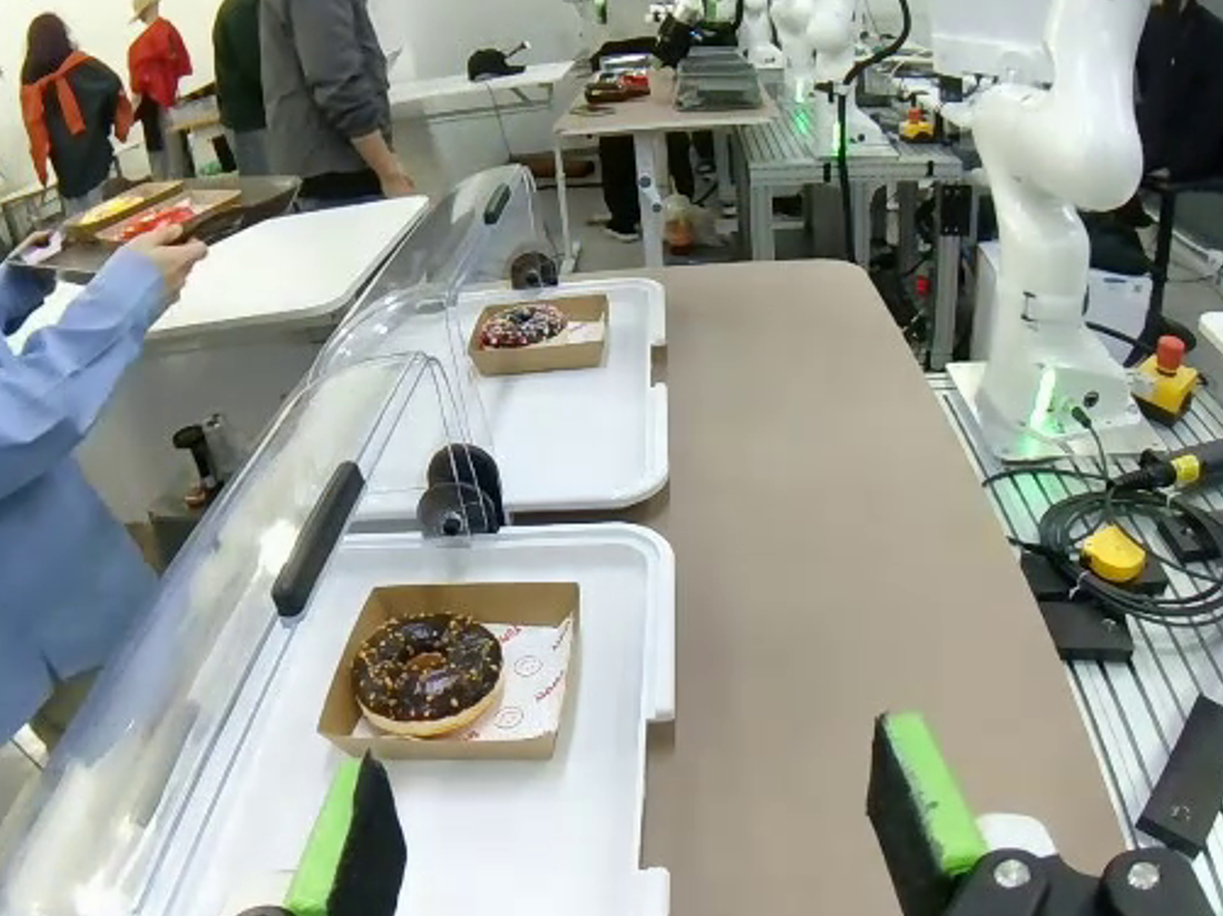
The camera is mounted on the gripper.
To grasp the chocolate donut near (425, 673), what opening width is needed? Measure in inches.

~3.5in

